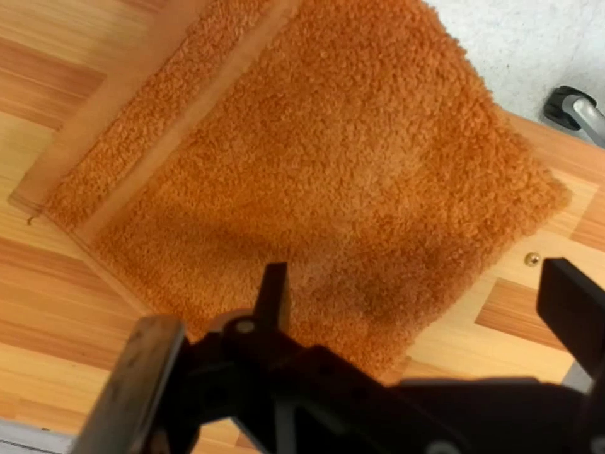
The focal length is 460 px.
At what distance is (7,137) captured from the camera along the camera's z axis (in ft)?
0.723

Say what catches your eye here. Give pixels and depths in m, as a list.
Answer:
- orange towel (340, 151): 0.199 m

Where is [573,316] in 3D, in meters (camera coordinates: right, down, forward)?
(0.081, 0.027, 0.132)

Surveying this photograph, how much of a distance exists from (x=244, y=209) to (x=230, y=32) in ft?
0.239

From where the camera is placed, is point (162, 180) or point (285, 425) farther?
point (162, 180)

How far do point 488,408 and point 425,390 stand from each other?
12 millimetres

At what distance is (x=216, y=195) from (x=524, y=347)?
0.608ft

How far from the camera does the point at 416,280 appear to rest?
8.52 inches

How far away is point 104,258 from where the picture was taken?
212mm

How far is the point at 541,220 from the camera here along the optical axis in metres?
0.208

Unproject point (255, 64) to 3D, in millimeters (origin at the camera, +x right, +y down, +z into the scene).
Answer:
(-19, -66, 191)

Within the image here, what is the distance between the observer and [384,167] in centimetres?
20.1

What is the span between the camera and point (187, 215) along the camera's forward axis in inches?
8.25

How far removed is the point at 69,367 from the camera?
261 millimetres

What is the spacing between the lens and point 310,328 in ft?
0.724

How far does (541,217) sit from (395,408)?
0.164 m

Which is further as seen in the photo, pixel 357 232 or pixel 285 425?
pixel 357 232
